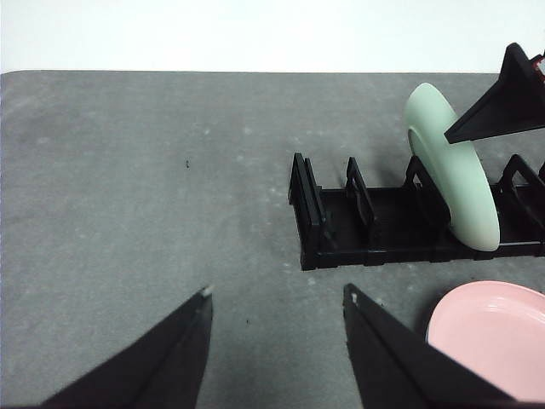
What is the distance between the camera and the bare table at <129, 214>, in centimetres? It's roughly 47.9 centimetres from the lens.
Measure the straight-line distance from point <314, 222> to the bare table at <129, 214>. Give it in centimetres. Just about 24.0 centimetres.
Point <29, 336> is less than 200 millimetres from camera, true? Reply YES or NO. NO
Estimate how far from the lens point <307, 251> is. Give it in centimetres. Maybe 41.9 centimetres.
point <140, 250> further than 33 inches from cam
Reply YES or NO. NO
